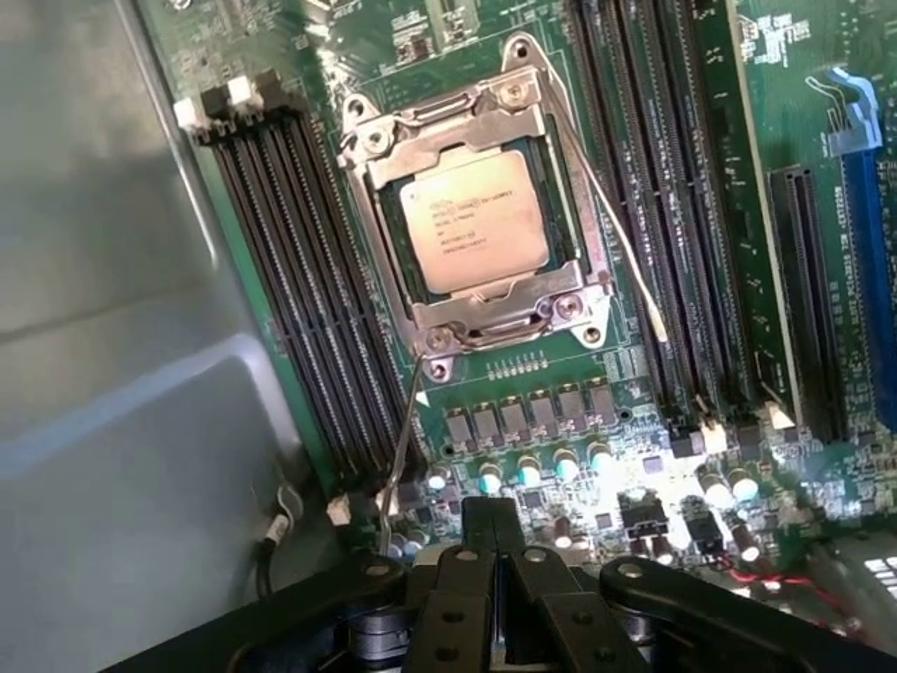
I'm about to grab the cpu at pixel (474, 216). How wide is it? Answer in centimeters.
4.3 centimeters
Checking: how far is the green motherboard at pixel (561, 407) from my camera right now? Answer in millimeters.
200 millimeters
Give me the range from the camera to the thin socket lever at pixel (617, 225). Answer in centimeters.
17.7 centimeters
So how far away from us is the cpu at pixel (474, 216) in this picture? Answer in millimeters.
181 millimeters
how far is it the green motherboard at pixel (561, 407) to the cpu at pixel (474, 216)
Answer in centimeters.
7.5 centimeters
